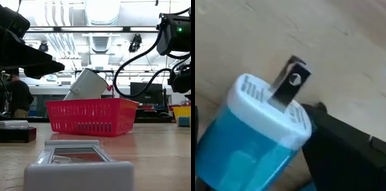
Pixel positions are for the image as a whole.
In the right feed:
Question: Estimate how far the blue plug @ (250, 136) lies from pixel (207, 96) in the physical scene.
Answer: about 3.4 cm

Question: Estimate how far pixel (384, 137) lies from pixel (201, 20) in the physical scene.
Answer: about 9.2 cm

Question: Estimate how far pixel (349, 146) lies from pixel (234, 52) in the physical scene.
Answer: about 5.2 cm

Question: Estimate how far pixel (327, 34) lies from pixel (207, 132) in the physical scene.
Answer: about 5.7 cm

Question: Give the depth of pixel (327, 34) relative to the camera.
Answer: about 10.1 cm

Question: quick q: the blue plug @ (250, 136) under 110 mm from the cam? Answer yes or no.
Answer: yes

